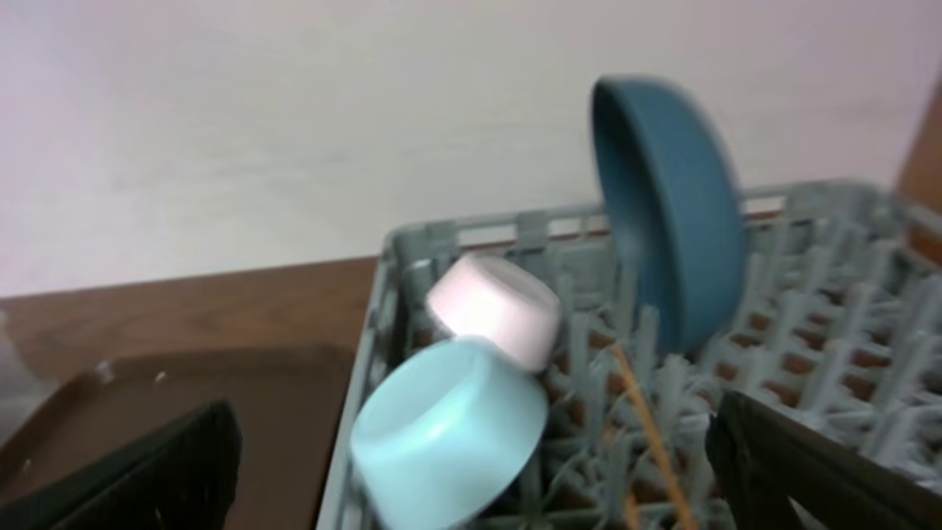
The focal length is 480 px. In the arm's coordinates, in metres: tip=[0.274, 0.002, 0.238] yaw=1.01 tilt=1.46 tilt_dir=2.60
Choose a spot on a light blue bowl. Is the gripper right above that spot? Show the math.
Light blue bowl: pixel (449, 424)
Going straight down, the gripper lands: below the picture
Gap right in the picture ≈ -0.025 m
Gap up in the picture ≈ 0.098 m
Picture right, in the arm's axes = (cos(yaw), sin(yaw)) = (cos(1.01), sin(1.01)) = (0.532, 0.847)
Picture up, in the arm's axes = (-sin(yaw), cos(yaw)) = (-0.847, 0.532)
Move = gap right × picture right + gap up × picture up = -0.025 × (0.532, 0.847) + 0.098 × (-0.847, 0.532) = (-0.096, 0.031) m
New position = tip + move = (0.274, 0.002) + (-0.096, 0.031) = (0.178, 0.033) m
Distance to move = √((-0.096)² + 0.031²) = 0.101 m
Lined up (within 0.02 m)? 0.101 ≥ 0.02, so no
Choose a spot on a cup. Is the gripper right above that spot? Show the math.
Cup: pixel (489, 302)
Going straight down, the gripper lands: below the picture
Gap right in the picture ≈ -0.003 m
Gap up in the picture ≈ 0.231 m
Picture right, in the arm's axes = (cos(yaw), sin(yaw)) = (cos(1.01), sin(1.01)) = (0.532, 0.847)
Picture up, in the arm's axes = (-sin(yaw), cos(yaw)) = (-0.847, 0.532)
Move = gap right × picture right + gap up × picture up = -0.003 × (0.532, 0.847) + 0.231 × (-0.847, 0.532) = (-0.197, 0.120) m
New position = tip + move = (0.274, 0.002) + (-0.197, 0.120) = (0.077, 0.122) m
Distance to move = √((-0.197)² + 0.120²) = 0.231 m
Lined up (within 0.02 m)? 0.231 ≥ 0.02, so no
